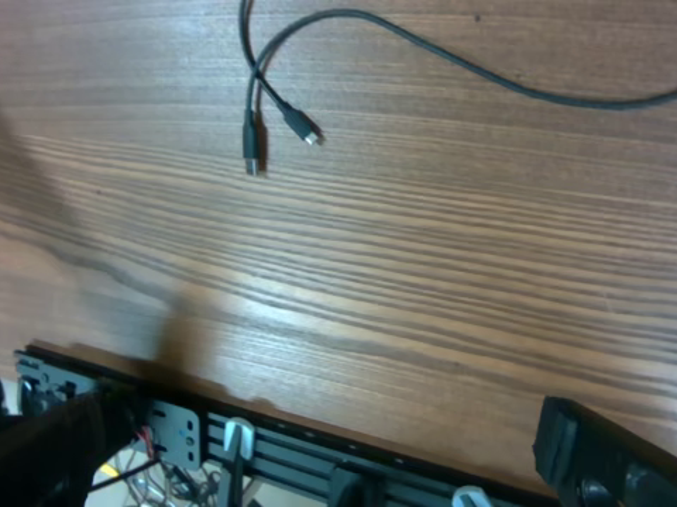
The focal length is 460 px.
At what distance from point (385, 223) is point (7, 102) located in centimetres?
38.3

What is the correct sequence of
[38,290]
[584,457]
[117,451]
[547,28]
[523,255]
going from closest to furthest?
[584,457] → [547,28] → [523,255] → [117,451] → [38,290]

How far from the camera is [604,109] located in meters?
0.279

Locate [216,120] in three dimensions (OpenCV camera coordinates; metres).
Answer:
(-0.098, -0.107, 0.363)

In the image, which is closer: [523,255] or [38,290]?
[523,255]

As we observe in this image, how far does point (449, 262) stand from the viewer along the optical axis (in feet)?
1.093

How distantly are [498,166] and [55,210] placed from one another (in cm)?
40.8

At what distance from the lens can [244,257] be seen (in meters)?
0.386

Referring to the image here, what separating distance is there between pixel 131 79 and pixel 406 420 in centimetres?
36.5

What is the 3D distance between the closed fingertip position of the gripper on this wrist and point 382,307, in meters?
0.266

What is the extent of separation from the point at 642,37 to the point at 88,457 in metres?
0.330

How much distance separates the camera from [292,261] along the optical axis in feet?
1.222

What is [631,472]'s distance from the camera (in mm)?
71

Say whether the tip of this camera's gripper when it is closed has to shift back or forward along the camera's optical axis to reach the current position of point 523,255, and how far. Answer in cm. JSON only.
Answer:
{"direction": "forward", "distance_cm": 22.1}

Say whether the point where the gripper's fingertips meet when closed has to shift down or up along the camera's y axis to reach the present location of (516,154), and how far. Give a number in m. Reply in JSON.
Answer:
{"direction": "up", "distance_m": 0.100}

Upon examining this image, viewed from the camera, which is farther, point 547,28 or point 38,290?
point 38,290

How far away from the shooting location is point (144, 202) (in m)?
0.405

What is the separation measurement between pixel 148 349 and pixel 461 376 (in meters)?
0.298

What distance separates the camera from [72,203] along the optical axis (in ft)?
1.418

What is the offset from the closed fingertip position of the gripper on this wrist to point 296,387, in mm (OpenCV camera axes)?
(-35, 84, 309)

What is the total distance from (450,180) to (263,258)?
163 millimetres

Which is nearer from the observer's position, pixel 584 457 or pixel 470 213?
pixel 584 457

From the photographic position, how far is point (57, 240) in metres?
0.450

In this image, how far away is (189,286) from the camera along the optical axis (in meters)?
0.412

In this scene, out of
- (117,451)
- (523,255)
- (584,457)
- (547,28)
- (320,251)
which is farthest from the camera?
(117,451)

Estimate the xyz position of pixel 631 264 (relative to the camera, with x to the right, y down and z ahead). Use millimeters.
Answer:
(188, 7, 296)

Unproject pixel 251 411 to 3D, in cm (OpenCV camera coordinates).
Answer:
(-8.1, 14.8, 42.4)
